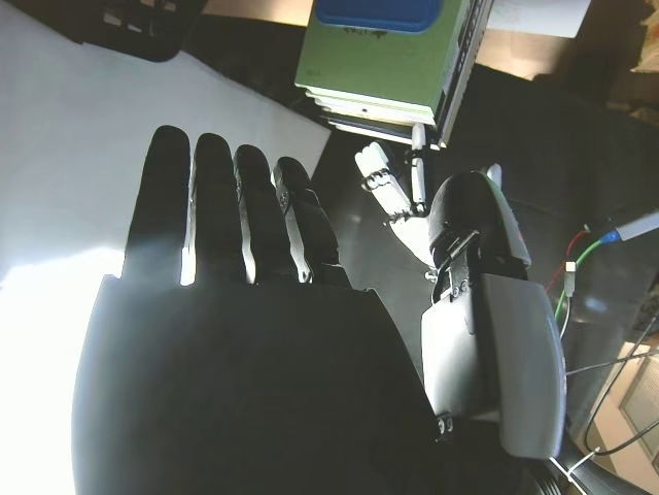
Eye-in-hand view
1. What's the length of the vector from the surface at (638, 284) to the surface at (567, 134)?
approximately 44.4 cm
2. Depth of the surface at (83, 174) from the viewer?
approximately 38.9 cm
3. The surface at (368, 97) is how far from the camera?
approximately 41.3 cm
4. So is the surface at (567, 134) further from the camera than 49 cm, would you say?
yes
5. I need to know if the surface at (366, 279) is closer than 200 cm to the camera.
yes
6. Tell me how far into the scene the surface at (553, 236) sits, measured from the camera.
approximately 90.0 cm
